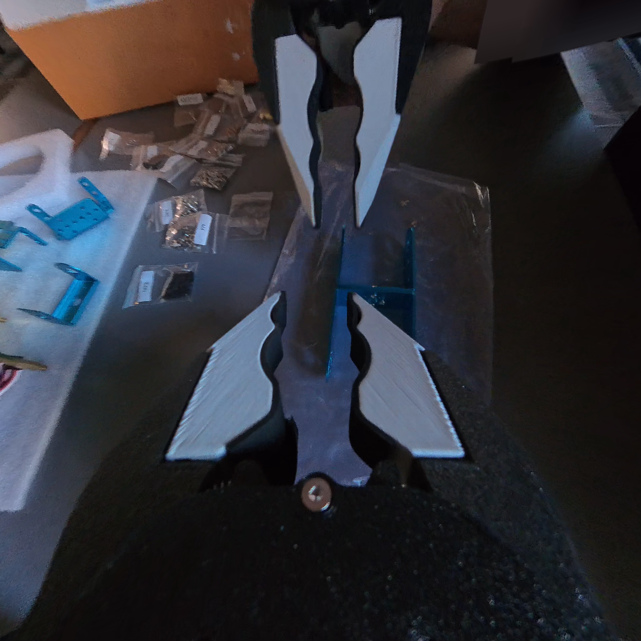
Which is farther away in this picture, the spot at (619,462) or the spot at (521,161)? -> The spot at (521,161) is farther.
Which of the two, the spot at (177,12) or the spot at (604,512), is further from the camera? -> My answer is the spot at (177,12).
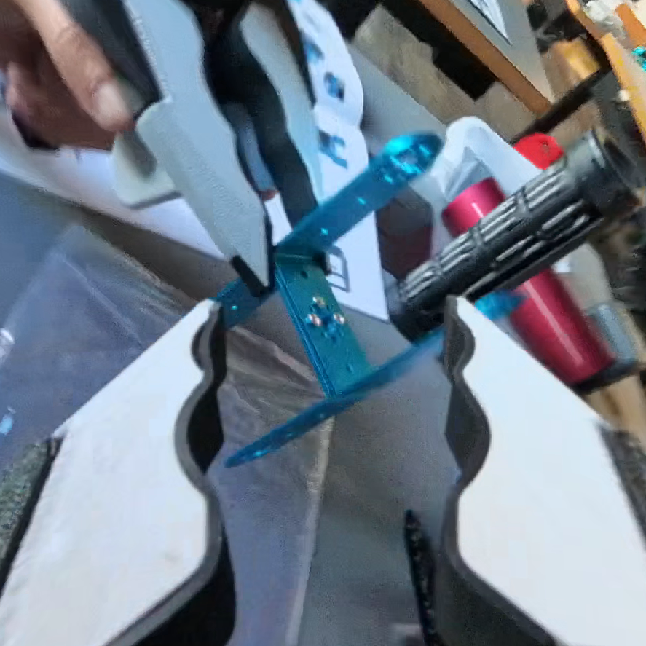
Which is farther away in this picture, the spot at (50,580) or the spot at (537,258)? -> The spot at (537,258) is farther.
Which of the two, the spot at (231,505) or the spot at (62,611), is further from the camera? -> My answer is the spot at (231,505).
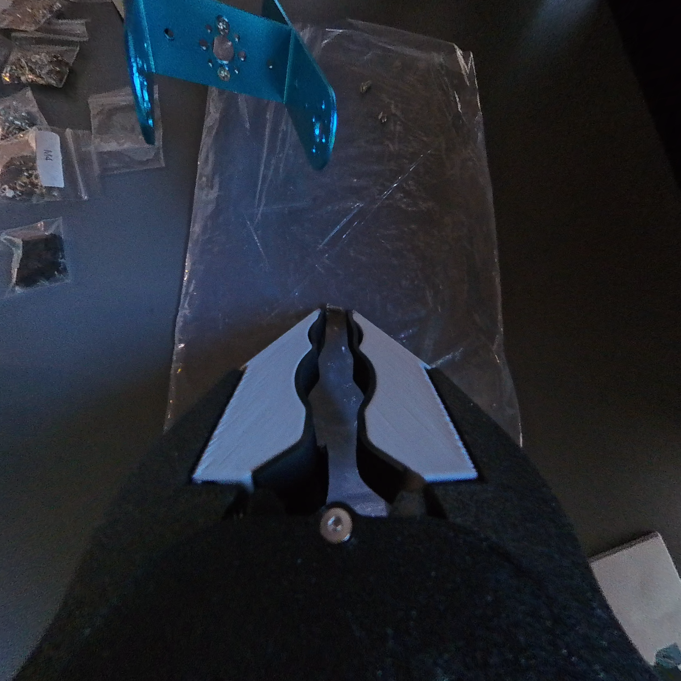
Which is farther away in this picture, the spot at (538,362) or the spot at (141,564)? -> The spot at (538,362) is farther.
Which of the two, the spot at (580,32) or the spot at (291,404), is further from the camera? -> My answer is the spot at (580,32).
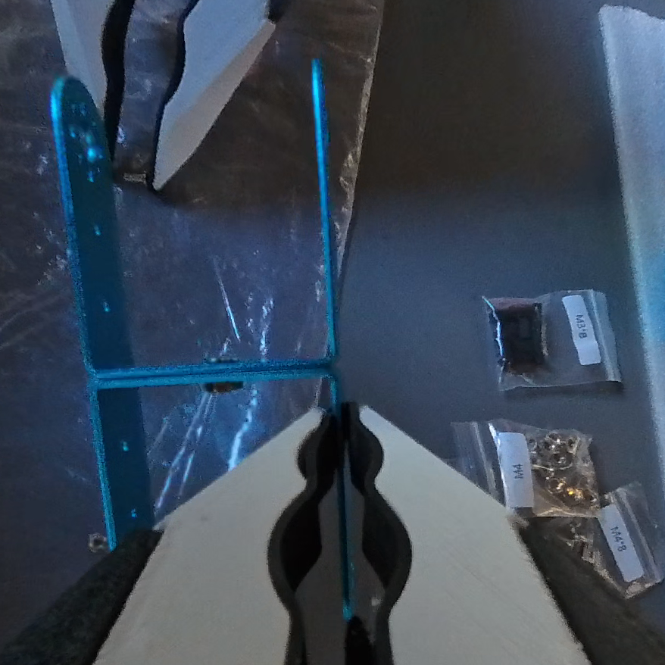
Which is farther away in this picture, the spot at (423,286) or the spot at (462,67)? -> The spot at (462,67) is farther.
Which of the two, the spot at (109,398) or the spot at (566,347), is further from the camera? -> My answer is the spot at (566,347).
